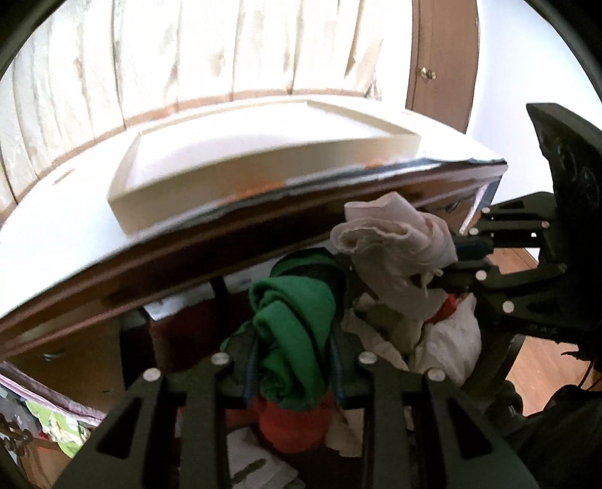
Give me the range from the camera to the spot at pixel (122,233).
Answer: 12.7 centimetres.
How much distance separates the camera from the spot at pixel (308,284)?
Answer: The depth is 10.9 centimetres.
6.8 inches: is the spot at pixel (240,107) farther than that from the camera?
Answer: yes
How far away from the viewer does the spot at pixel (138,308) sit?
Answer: I'd say 15.6 centimetres.
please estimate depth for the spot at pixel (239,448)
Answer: The camera is 13.7 centimetres from the spot at pixel (239,448).
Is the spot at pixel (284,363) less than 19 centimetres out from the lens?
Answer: yes
